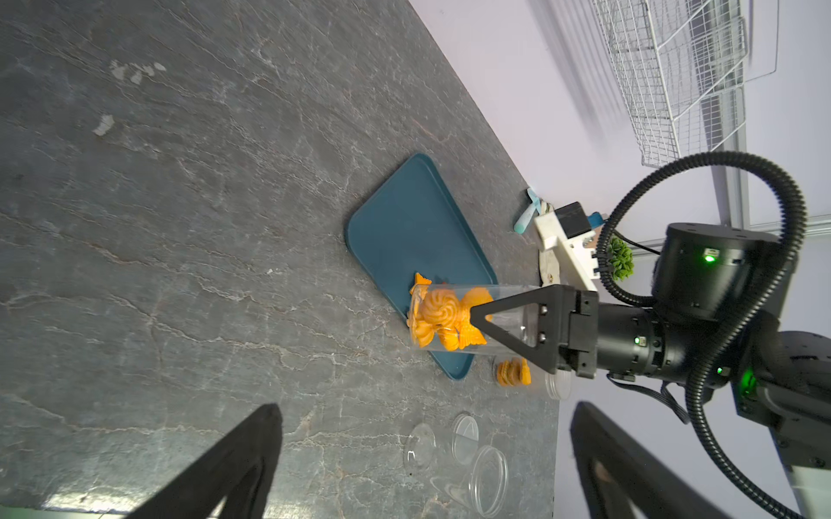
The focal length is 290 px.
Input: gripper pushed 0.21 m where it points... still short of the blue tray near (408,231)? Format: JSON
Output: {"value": true}
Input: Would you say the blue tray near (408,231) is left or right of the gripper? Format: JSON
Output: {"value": "left"}
